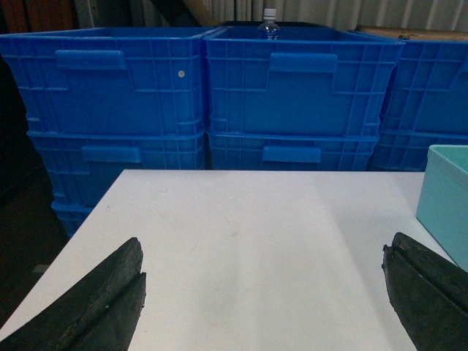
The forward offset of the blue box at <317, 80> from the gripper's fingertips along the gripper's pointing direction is seventeen inches.
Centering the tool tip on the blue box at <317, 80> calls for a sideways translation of five inches to the right.
